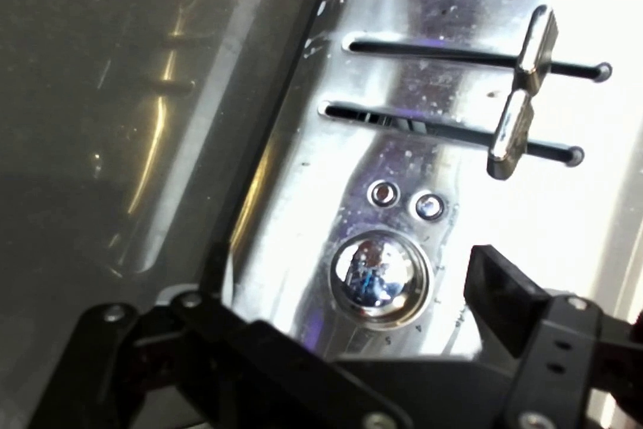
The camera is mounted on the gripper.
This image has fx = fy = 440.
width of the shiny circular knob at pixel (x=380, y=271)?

3.9 centimetres.

